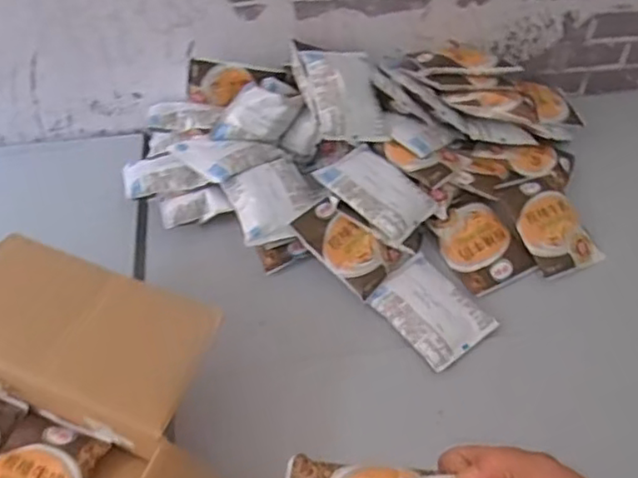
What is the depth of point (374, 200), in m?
0.78
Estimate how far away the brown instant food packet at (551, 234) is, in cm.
81.5
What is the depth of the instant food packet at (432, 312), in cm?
74.6
